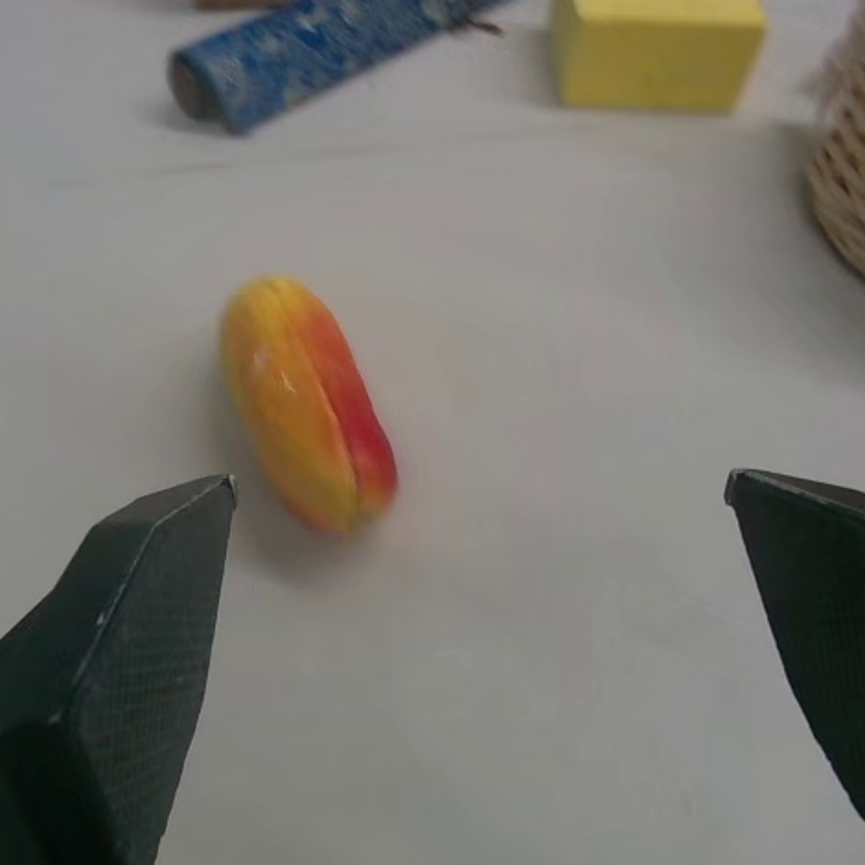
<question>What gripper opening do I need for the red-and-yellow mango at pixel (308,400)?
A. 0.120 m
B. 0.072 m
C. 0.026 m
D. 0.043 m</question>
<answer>D. 0.043 m</answer>
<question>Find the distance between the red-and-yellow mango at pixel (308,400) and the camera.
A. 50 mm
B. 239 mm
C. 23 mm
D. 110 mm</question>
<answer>B. 239 mm</answer>
